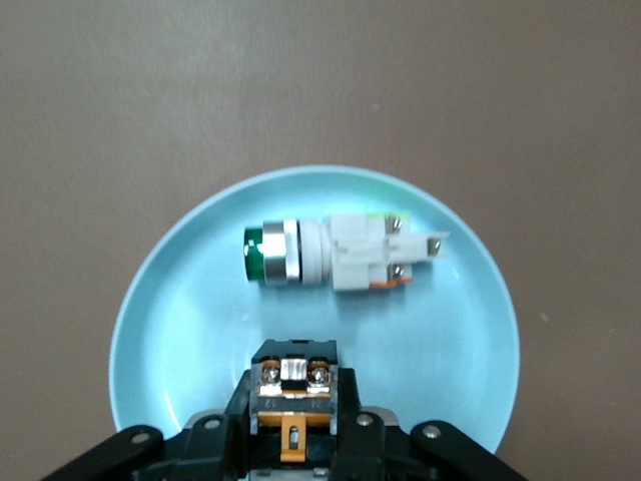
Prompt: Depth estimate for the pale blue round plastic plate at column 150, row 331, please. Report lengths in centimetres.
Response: 17.7 cm.

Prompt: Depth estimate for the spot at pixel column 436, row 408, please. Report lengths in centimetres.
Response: 19.7 cm.

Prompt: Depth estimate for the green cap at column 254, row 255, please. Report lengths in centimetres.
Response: 15.7 cm.

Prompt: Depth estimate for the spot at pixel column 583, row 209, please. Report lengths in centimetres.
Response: 20.2 cm.

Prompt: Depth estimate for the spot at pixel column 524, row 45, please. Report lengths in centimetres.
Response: 19.2 cm.

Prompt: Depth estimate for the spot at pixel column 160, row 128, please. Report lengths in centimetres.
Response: 17.7 cm.

